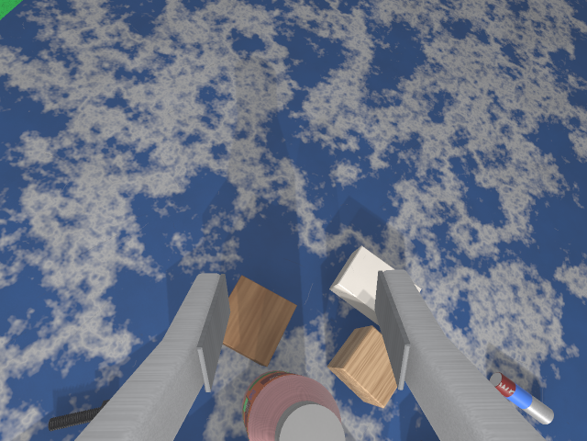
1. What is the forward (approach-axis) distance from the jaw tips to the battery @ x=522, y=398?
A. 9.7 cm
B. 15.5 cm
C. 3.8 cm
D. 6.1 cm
A. 9.7 cm
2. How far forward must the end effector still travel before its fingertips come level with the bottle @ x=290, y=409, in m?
0.013 m
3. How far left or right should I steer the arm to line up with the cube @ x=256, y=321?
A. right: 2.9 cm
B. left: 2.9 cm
B. left: 2.9 cm
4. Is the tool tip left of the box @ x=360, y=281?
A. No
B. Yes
B. Yes
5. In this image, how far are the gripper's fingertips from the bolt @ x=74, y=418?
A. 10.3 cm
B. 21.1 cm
B. 21.1 cm
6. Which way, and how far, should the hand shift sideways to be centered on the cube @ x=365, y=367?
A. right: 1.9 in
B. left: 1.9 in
A. right: 1.9 in
